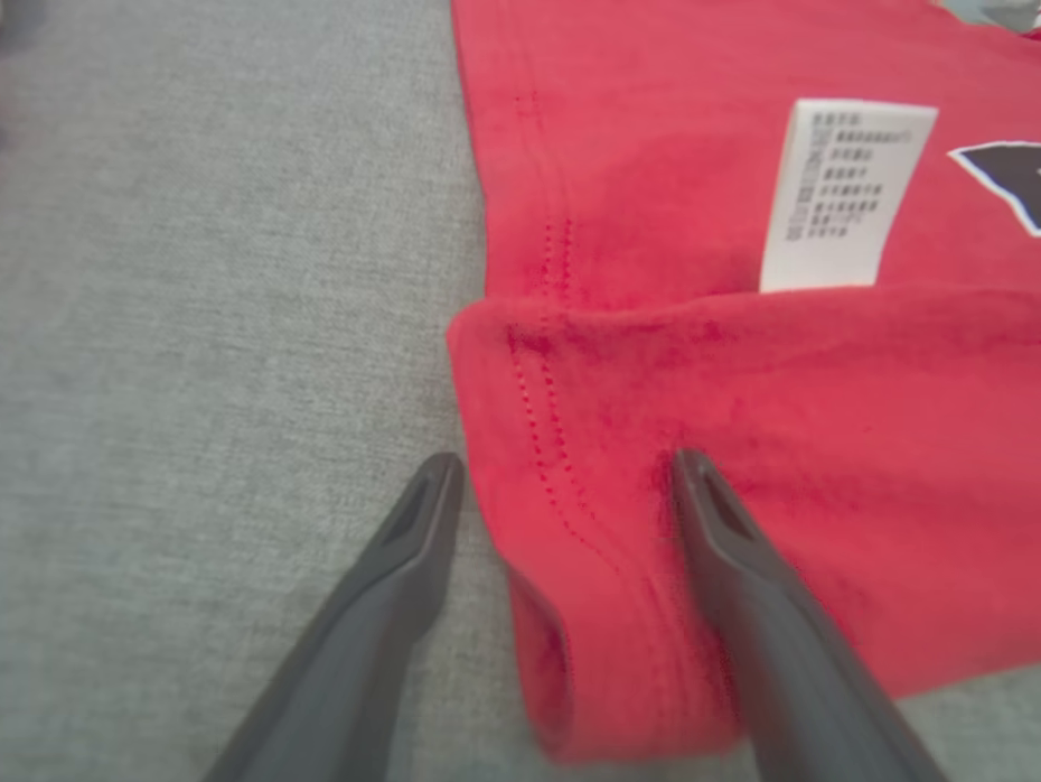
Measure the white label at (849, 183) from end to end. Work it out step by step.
True size ≈ 3.3 cm
Edges: (830, 286), (865, 101)
Apparent size = sqrt((865 - 830)^2 + (286 - 101)^2) = 188 px
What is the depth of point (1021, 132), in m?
0.17
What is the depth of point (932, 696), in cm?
9.0
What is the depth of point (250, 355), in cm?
10.0
